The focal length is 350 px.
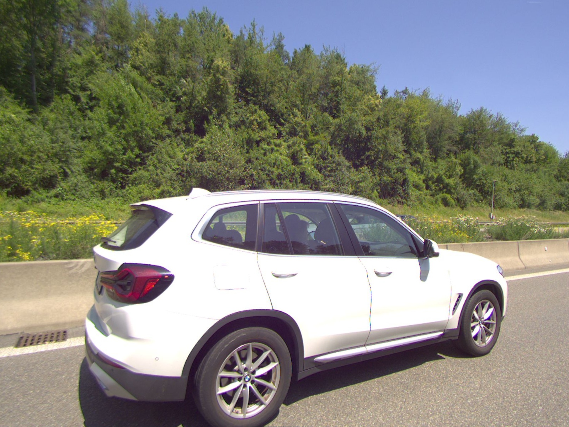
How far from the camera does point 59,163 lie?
1059 inches

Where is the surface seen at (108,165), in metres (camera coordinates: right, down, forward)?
(-14.92, -3.91, 29.54)

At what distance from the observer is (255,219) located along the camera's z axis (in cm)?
373

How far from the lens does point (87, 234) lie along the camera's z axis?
231 cm

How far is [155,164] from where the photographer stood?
3268cm

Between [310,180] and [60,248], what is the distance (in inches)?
1572

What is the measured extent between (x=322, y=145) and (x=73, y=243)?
42.2 meters

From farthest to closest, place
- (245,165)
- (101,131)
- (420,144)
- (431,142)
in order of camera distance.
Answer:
(431,142) > (420,144) > (245,165) > (101,131)

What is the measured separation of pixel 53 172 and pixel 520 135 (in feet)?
297

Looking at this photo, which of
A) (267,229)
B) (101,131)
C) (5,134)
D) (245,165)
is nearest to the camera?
(267,229)

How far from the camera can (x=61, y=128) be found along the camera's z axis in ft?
96.5

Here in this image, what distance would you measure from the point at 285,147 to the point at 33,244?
42.7 metres

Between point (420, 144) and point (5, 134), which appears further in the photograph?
point (420, 144)

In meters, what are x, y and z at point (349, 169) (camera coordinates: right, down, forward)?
(7.84, -5.06, 42.64)

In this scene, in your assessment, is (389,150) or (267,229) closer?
(267,229)

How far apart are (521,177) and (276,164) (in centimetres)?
5097

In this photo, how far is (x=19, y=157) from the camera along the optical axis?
2770cm

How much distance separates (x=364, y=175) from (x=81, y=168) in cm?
3063

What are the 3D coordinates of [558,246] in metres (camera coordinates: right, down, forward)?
(9.65, 1.11, 12.46)

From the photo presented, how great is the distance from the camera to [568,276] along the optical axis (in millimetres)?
9136

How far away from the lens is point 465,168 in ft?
190

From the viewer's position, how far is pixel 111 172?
29.7 meters

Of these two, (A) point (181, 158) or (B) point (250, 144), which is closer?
(A) point (181, 158)
